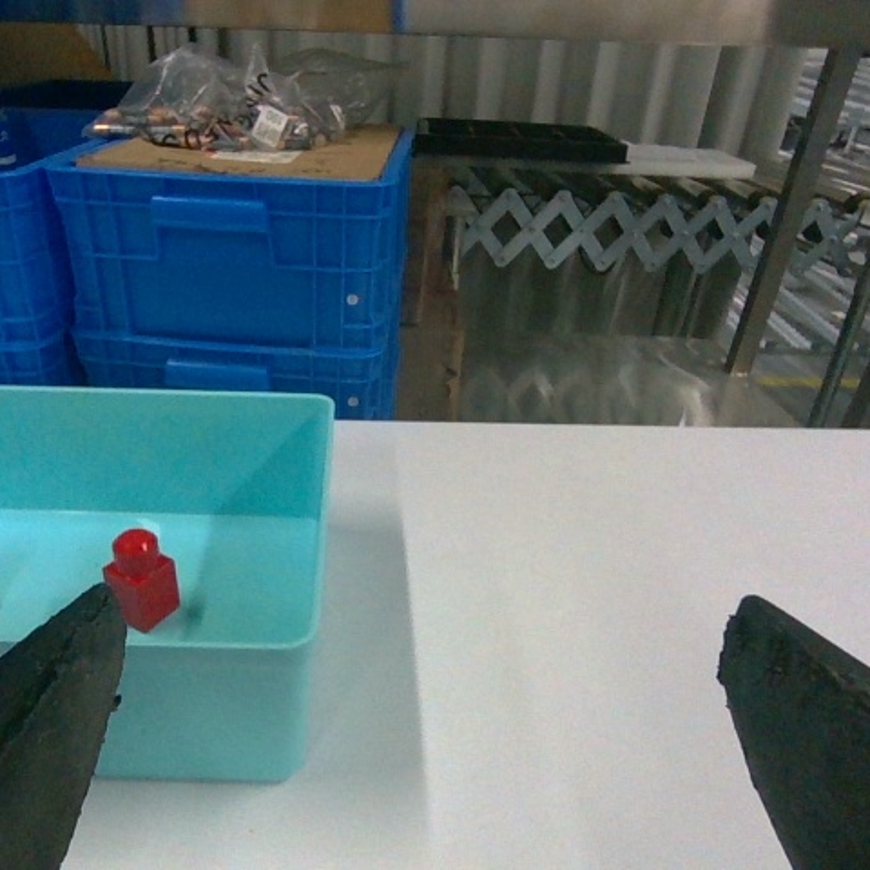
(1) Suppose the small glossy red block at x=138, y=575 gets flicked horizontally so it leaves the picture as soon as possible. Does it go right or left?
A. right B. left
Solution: B
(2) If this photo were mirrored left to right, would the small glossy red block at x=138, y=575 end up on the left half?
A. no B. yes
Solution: A
